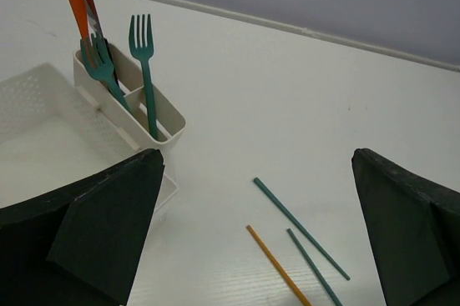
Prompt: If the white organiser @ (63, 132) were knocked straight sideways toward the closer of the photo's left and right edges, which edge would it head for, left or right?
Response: left

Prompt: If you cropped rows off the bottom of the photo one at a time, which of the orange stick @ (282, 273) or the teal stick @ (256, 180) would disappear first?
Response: the orange stick

